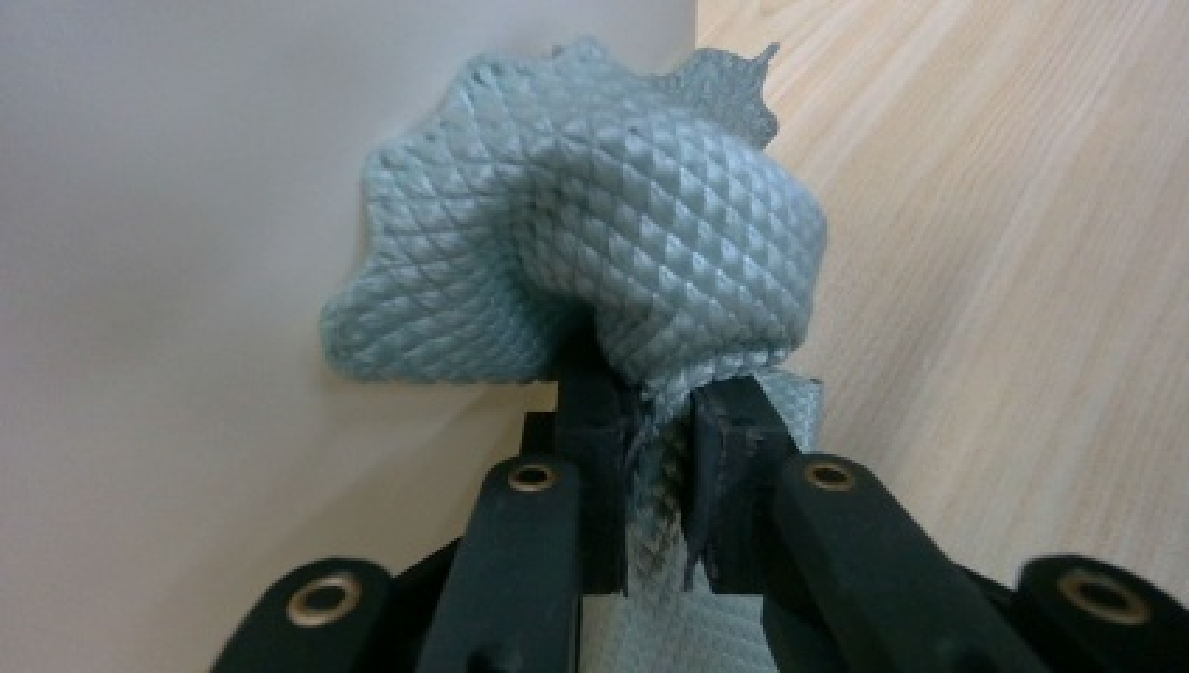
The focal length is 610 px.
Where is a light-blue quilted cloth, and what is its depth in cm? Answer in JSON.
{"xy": [584, 203], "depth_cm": 8.1}
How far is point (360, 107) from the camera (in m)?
0.076
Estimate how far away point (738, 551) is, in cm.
7.8
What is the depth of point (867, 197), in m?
0.183
